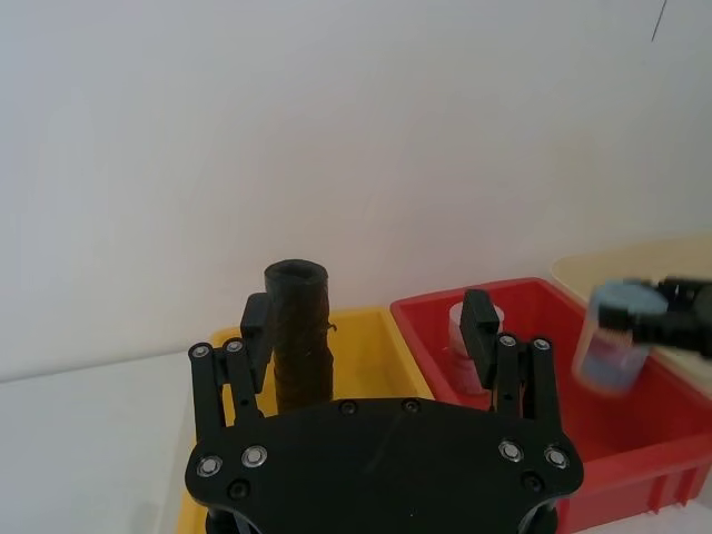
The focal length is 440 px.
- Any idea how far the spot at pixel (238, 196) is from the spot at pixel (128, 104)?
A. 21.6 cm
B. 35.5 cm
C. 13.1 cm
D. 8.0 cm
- C.
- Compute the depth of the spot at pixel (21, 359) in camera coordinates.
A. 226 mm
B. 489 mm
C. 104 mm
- B.
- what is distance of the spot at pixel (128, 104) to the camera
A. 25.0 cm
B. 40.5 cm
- B.
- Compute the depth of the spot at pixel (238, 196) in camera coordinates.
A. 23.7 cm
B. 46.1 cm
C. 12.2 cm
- B.
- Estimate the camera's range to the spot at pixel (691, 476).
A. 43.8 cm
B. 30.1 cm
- B.
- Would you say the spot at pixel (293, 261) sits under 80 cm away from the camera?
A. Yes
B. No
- A.
